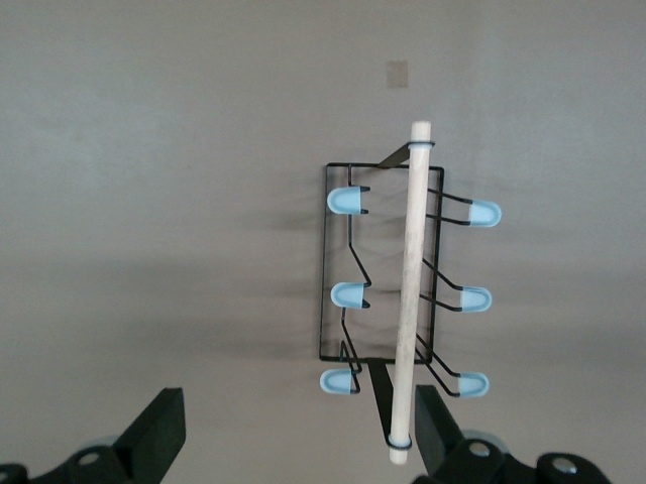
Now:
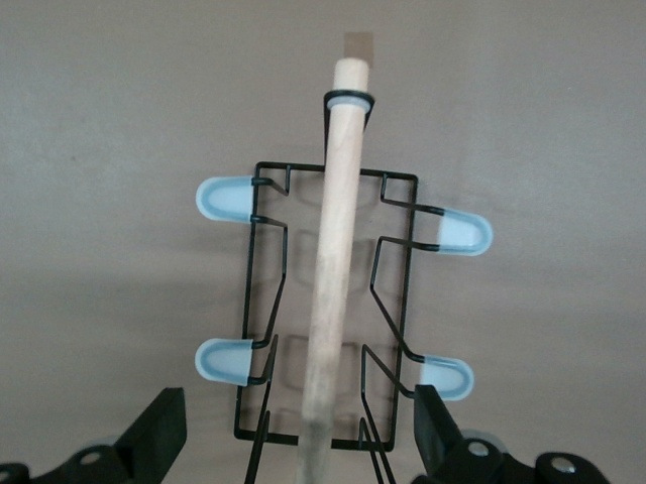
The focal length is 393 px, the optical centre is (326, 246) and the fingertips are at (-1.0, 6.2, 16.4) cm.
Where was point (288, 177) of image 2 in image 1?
[349, 173]
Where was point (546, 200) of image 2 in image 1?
[537, 180]
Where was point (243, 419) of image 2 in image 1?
[324, 348]
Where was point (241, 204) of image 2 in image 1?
[354, 204]
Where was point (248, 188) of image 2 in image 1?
[358, 194]
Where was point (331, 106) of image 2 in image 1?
[410, 148]
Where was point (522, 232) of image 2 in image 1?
[520, 204]
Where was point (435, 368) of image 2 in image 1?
[469, 293]
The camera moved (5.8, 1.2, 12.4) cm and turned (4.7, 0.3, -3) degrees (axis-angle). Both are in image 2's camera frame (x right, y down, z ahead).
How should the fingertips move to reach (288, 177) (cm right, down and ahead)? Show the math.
Match in image 1: (349, 173)
Lens distortion: small
With the camera's turn undone = (349, 173) rotated by (-4.7, -0.3, 3) degrees = (350, 207)
Parallax in x = 350 − 288 = 62 px
Pixels from centre = 350 − 326 = 24 px
Depth = (focal length × move right − pixels from centre × move ahead) / parallax = (393 × 5.8 − 24 × 12.4) / 62 = (2279.4 − 297.6) / 62 = 1981.8 / 62 = 32.0 cm
Right of the camera = (x − centre x) × depth / focal length = (288 − 326) × 32.0 / 393 = -3.1 cm
Down from the camera = (y − centre y) × depth / focal length = (177 − 246) × 32.0 / 393 = -5.6 cm
Offset = (right, down, depth) − fingertips = (-3.1, -5.6, 32.0) − (-1.0, 6.2, 16.4) = (-2.1, -11.8, 15.6) cm
Would the fingertips close on that exact spot? no
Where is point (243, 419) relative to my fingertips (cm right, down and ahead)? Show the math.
Match in image 1: (324, 348)
Lens distortion: small
With the camera's turn undone = (324, 348) rotated by (-4.7, -0.3, 3) degrees = (316, 383)
Parallax in x = 316 − 243 = 73 px
Pixels from centre = 316 − 326 = -10 px
Depth = (focal length × move right − pixels from centre × move ahead) / parallax = (393 × 5.8 − (-10) × 12.4) / 73 = (2279.4 − (-124)) / 73 = 2403.4 / 73 = 32.9 cm
Right of the camera ≈ -7.0 cm
Down from the camera ≈ 14.7 cm
Offset = (right, down, depth) − fingertips = (-7.0, 14.7, 32.9) − (-1.0, 6.2, 16.4) = (-6.0, 8.5, 16.5) cm
Would the fingertips close on that exact spot? no
